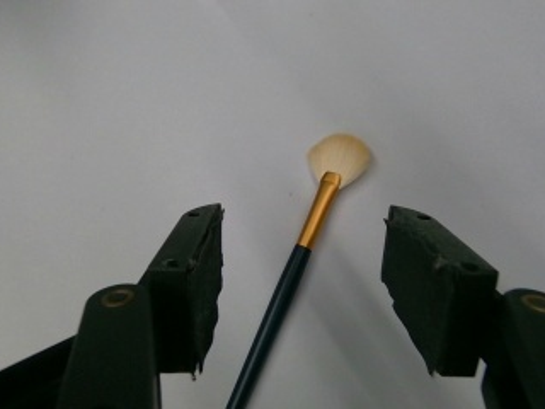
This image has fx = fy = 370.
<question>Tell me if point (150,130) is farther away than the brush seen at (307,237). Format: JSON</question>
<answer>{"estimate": true}</answer>
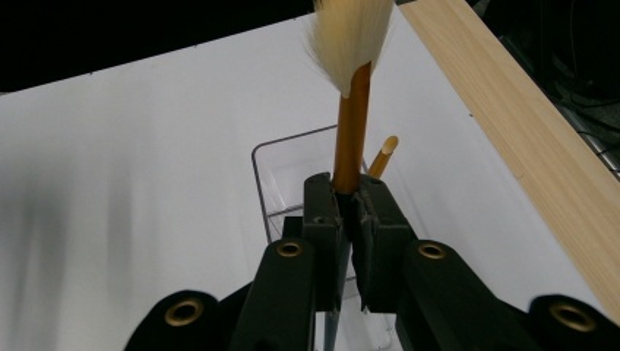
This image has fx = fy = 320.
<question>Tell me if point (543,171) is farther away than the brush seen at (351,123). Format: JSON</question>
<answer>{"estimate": true}</answer>
